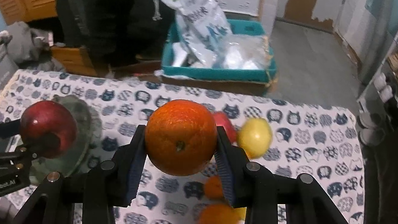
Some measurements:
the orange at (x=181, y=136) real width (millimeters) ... 39
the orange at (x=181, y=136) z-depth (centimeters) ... 8.9
